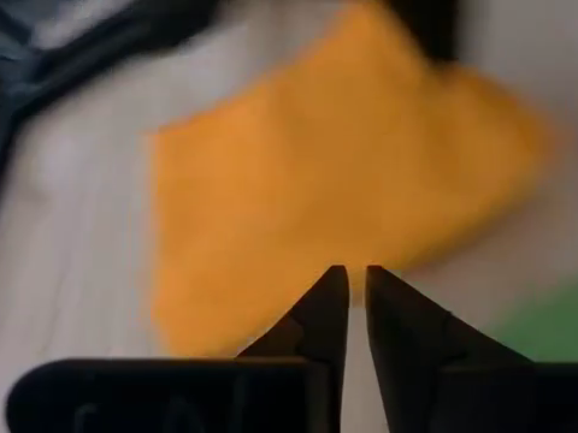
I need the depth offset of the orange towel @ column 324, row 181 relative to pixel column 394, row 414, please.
about 12.6 cm
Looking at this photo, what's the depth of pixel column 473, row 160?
about 16.6 cm
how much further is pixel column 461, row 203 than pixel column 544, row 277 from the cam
about 2.4 cm
